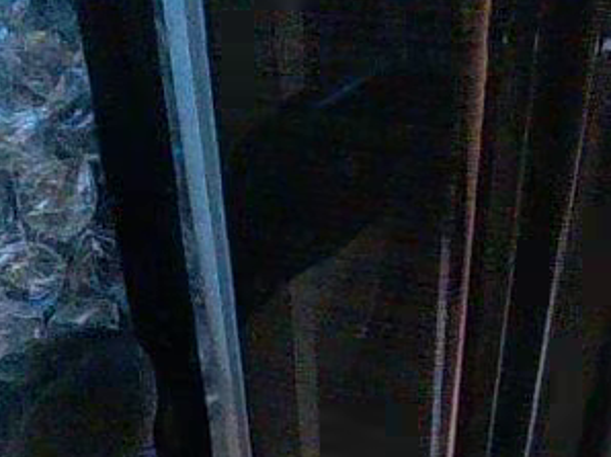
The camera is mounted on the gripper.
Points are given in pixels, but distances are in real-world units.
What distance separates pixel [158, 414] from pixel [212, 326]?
15 mm
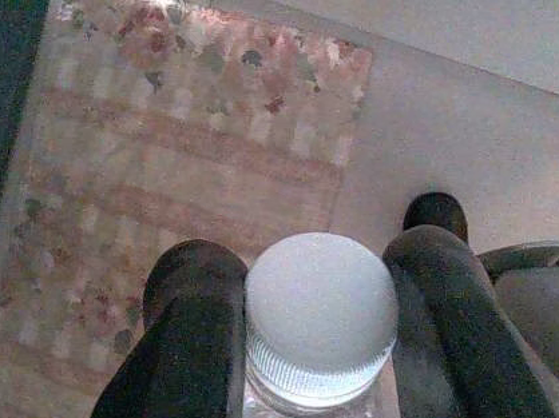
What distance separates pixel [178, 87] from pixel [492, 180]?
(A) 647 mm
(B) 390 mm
(B)
